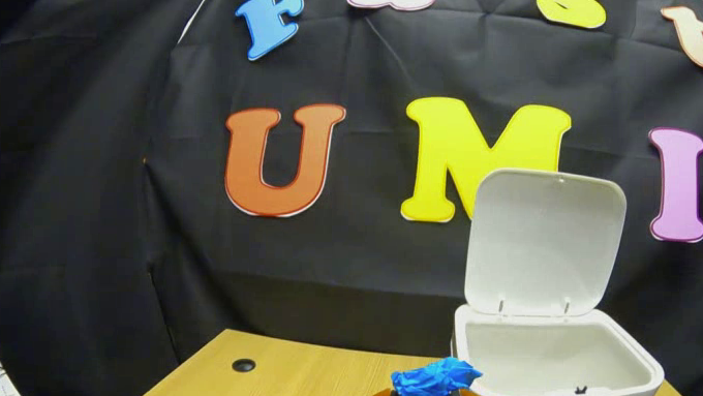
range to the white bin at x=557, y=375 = 12.9 in
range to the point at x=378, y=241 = 27.5 in
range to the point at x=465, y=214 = 25.5 in
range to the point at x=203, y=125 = 32.0 in
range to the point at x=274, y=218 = 29.9 in
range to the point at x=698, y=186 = 17.7 in
